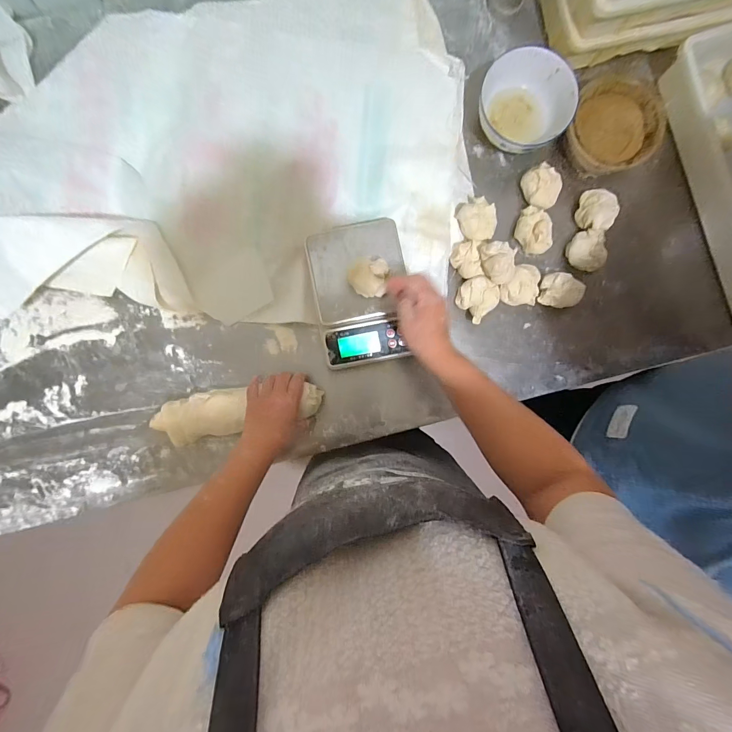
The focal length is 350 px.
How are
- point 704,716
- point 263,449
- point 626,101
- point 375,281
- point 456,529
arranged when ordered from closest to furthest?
point 704,716, point 456,529, point 263,449, point 375,281, point 626,101

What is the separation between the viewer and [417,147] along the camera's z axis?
0.59 metres

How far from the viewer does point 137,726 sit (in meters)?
0.18

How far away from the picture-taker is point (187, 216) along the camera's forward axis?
519 millimetres

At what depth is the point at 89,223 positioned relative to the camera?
1.485ft

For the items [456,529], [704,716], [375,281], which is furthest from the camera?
[375,281]

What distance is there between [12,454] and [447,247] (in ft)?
2.63

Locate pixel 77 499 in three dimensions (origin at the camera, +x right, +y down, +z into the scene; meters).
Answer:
(-0.475, 0.219, 0.578)

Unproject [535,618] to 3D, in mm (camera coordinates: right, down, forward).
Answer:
(88, 130, 181)

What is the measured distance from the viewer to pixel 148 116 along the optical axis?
0.56 m

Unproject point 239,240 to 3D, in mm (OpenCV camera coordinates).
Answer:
(-195, -194, 541)

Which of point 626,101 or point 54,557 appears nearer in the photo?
point 626,101

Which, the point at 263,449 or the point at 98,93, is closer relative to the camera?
the point at 263,449

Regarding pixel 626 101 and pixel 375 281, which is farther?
pixel 626 101

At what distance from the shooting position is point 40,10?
570 mm

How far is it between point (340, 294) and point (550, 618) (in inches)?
18.07

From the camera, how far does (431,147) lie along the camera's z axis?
1.934ft

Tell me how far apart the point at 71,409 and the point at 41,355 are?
10.5 cm

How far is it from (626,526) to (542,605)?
127mm

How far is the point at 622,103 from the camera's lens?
1.860 feet

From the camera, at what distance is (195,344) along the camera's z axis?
57.6 cm

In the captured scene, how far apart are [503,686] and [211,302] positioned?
0.57 meters

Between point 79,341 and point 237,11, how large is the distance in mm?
597
